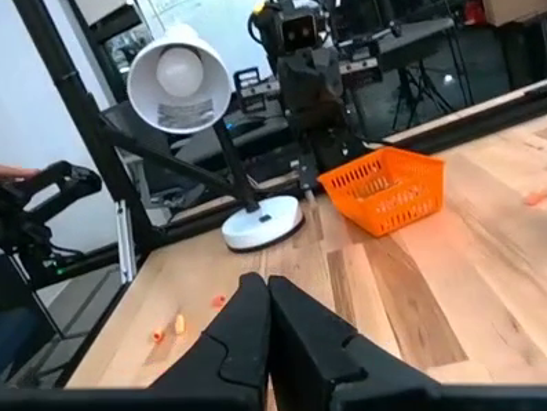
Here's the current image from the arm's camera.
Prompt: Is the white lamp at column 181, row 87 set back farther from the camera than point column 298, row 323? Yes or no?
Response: yes

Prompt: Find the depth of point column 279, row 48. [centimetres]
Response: about 59.4 centimetres

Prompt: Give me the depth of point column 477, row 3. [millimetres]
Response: about 2555 millimetres

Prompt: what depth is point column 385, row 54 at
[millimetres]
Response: about 1096 millimetres

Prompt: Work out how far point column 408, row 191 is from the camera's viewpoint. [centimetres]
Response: about 52.7 centimetres

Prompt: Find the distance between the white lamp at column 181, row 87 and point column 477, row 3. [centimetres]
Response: about 251.1 centimetres

